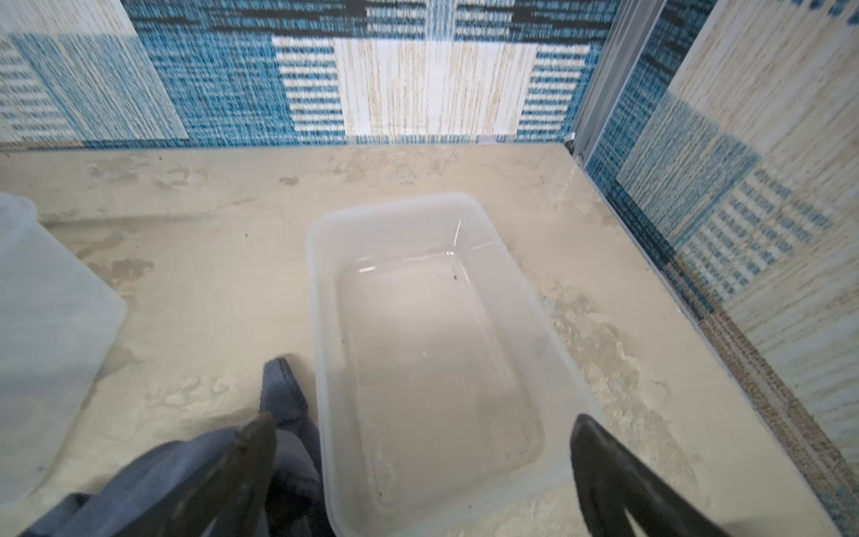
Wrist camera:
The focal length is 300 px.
Prompt: Sideways, where's the grey cloth @ [283, 404] compared to the fingertips, in centimetres? Tell me briefly.
Response: About 9.8 cm left, I think.

Prompt: From the fingertips, how far forward (along the gripper axis) is the small box @ [432, 352], in centimetres? Tell me briefly.
Response: Around 13.2 cm forward.

Prompt: How far in front of the end effector tip, along its axis, is the grey cloth @ [283, 404], in centimetres? Tell me briefly.
Response: The grey cloth @ [283, 404] is 8.3 cm ahead.

Prompt: Sideways move to line up with the small box @ [432, 352], please. Use centimetres. Tell me briefly.
Response: Estimate: 0.4 cm right.

